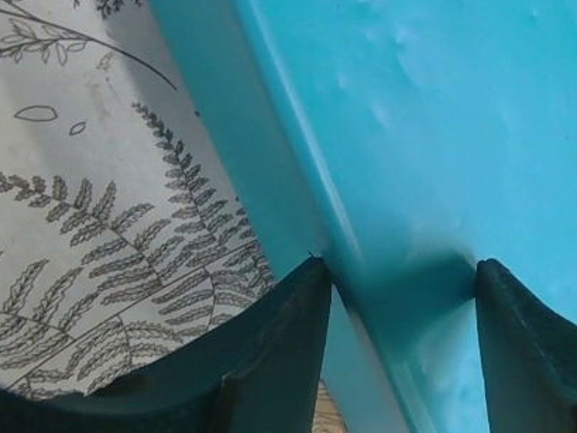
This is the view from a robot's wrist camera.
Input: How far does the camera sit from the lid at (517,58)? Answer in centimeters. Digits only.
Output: 14.0
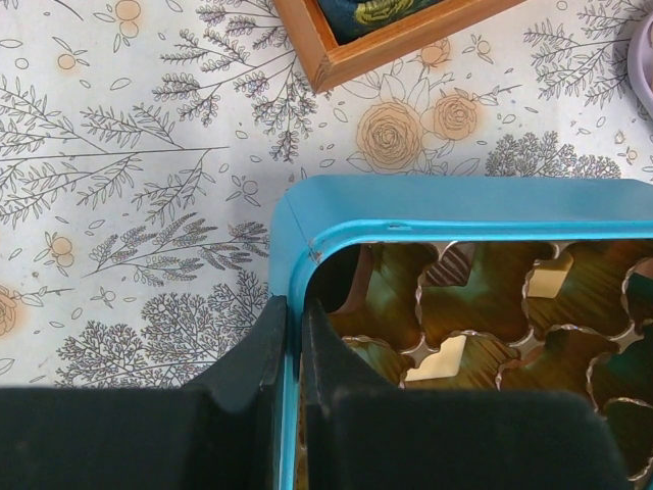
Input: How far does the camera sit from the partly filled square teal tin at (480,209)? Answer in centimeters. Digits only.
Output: 14.7
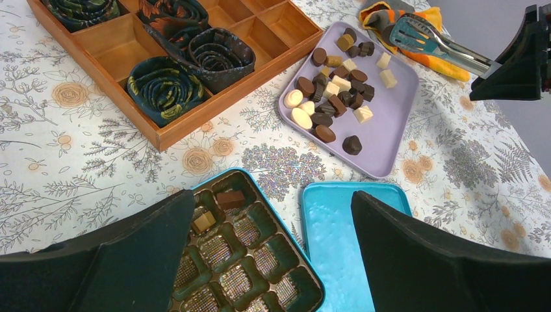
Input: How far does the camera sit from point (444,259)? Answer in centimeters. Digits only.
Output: 6.7
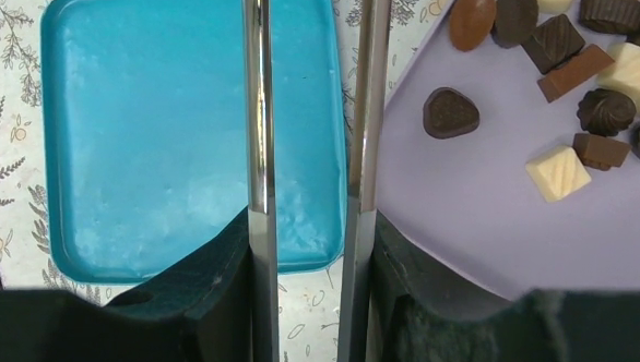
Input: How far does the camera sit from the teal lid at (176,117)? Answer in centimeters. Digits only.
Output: 29.4
